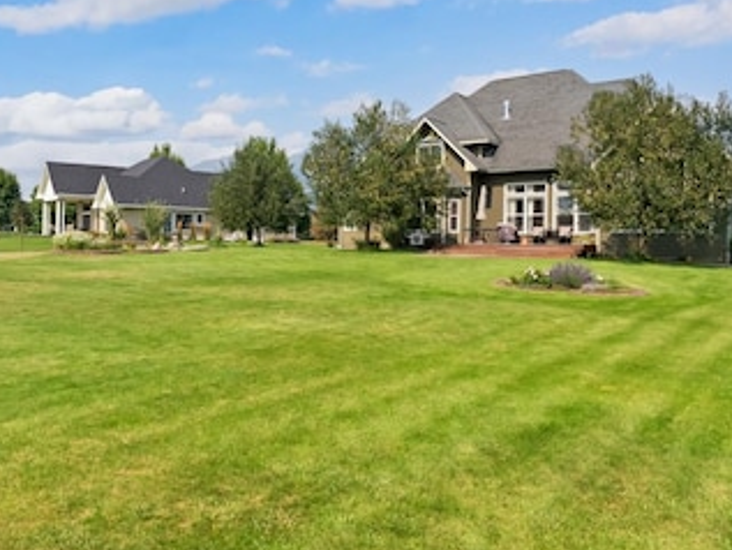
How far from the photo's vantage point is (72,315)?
14.2 metres

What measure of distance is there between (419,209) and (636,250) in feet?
32.1

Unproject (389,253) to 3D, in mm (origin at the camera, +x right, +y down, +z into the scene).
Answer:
(924, -1064, 34080)

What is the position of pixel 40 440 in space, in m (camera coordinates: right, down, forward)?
(-3.07, 1.56, 6.48)

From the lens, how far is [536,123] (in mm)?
40172

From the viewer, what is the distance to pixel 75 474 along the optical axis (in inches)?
226

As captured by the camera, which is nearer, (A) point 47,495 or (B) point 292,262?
(A) point 47,495

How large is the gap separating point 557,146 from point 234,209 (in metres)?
21.5

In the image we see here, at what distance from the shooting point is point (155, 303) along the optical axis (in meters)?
16.4

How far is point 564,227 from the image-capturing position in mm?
37390

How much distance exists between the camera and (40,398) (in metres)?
7.83

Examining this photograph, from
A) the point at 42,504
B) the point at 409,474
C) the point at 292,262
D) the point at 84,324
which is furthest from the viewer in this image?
the point at 292,262

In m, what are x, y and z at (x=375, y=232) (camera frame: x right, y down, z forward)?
(0.35, -2.45, 40.98)

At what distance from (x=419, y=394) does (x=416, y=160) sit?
2786 cm

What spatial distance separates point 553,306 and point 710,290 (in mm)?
7050

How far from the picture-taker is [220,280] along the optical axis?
862 inches

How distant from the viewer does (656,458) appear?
7.10m

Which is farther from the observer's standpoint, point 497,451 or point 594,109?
point 594,109

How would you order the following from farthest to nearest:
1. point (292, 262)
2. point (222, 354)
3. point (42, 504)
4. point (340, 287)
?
point (292, 262) > point (340, 287) > point (222, 354) > point (42, 504)

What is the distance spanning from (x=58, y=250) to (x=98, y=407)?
3440 cm

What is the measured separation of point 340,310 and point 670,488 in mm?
9832

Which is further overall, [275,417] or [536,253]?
[536,253]

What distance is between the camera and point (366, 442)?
6969mm
